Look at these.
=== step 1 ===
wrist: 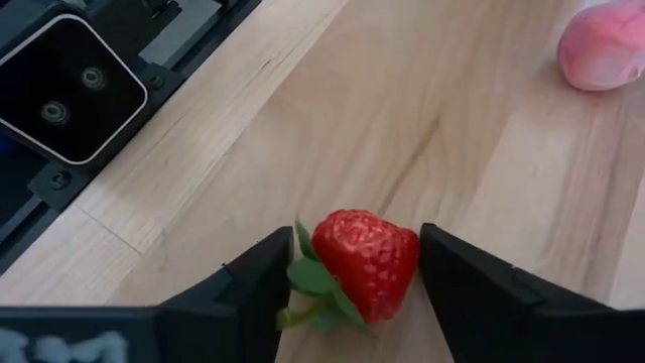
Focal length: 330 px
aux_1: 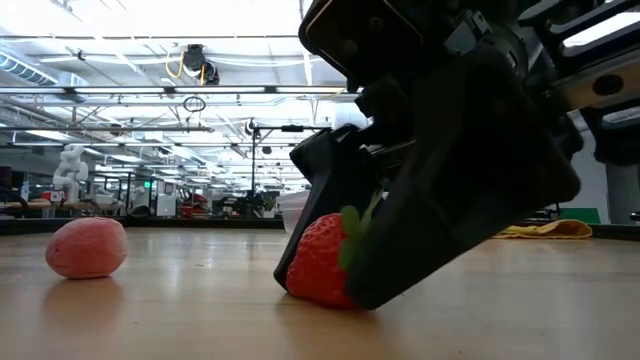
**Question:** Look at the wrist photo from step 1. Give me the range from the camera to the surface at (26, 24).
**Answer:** 100 mm

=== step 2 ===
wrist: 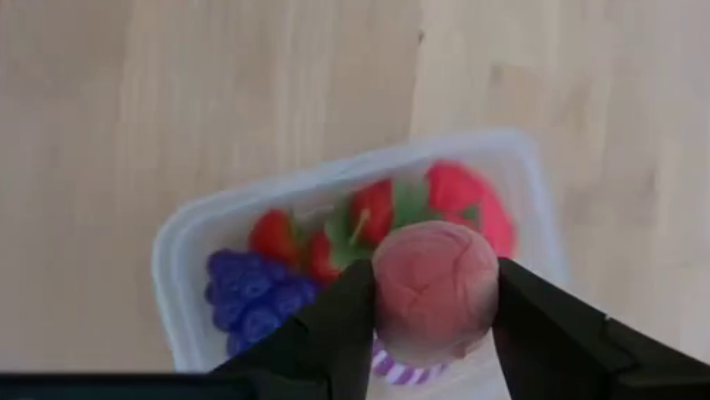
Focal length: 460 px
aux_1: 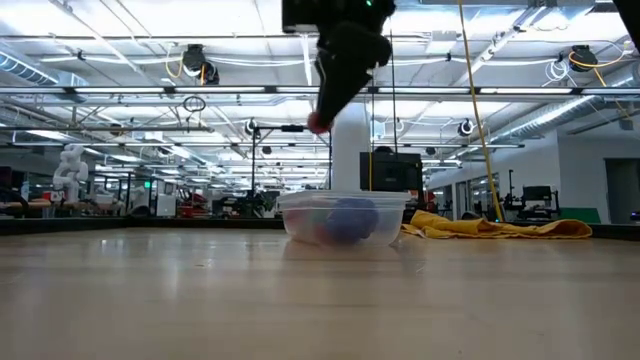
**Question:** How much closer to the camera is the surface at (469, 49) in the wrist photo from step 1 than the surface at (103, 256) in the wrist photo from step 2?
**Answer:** 63 mm

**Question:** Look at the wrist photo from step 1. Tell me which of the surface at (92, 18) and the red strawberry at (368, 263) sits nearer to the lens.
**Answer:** the red strawberry at (368, 263)

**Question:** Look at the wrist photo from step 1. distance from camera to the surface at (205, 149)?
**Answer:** 136 mm

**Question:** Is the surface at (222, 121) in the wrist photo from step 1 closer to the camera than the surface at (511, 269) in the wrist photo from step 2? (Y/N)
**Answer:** N

